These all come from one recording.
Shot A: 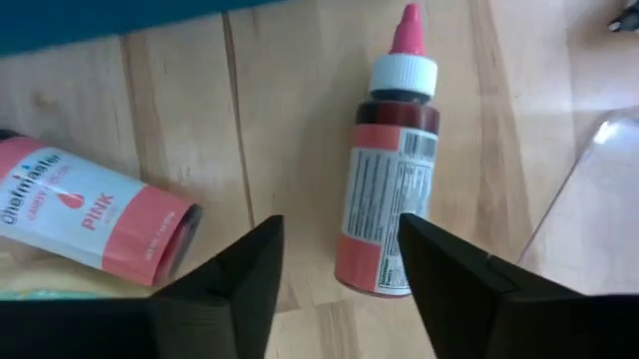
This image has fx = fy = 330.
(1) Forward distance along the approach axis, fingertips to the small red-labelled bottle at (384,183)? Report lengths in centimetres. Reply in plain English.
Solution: Still 1.8 cm.
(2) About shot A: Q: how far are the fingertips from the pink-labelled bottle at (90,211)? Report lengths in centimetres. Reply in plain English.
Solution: Roughly 8.6 cm.
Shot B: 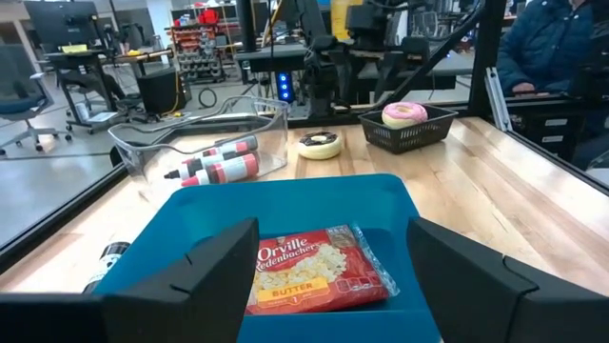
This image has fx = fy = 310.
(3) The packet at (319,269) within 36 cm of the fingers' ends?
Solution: yes
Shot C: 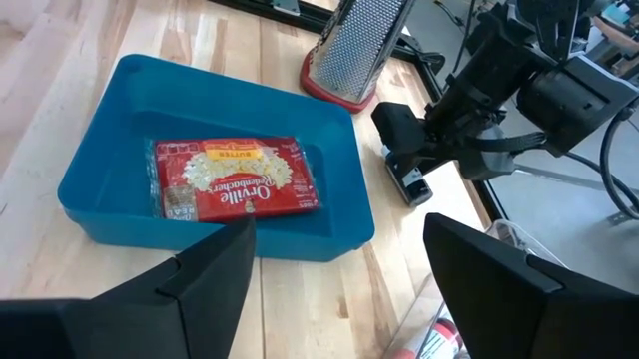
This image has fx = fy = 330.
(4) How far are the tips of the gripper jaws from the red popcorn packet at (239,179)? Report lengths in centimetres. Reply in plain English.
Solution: 24.9 cm, roughly.
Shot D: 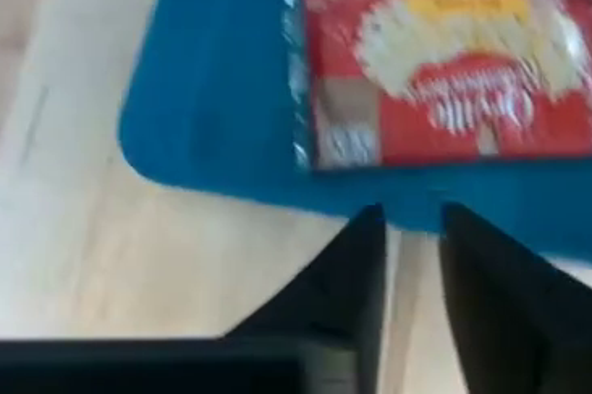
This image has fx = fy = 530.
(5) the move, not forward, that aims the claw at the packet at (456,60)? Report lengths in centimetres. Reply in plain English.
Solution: About 2.8 cm right and 0.5 cm up.
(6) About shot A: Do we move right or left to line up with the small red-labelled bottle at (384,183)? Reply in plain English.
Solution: My answer: right.
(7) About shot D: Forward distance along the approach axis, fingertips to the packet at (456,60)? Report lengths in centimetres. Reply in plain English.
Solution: 14.9 cm or so.
